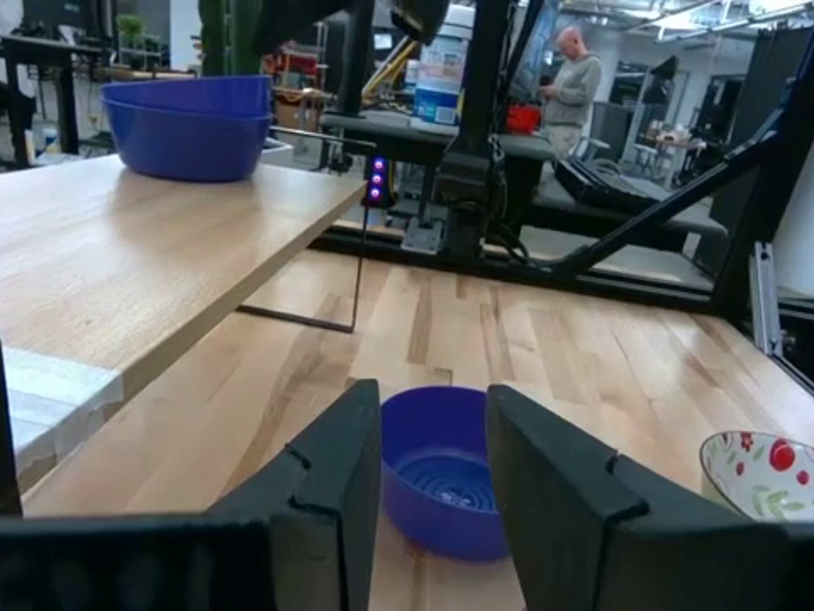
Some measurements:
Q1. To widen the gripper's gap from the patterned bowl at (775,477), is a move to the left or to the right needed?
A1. left

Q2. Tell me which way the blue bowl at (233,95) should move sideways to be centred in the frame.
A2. right

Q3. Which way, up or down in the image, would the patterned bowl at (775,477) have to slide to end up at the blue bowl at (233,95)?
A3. up

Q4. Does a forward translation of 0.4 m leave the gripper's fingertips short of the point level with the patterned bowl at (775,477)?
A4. no

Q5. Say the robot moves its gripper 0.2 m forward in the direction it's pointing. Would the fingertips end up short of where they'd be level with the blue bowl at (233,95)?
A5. yes

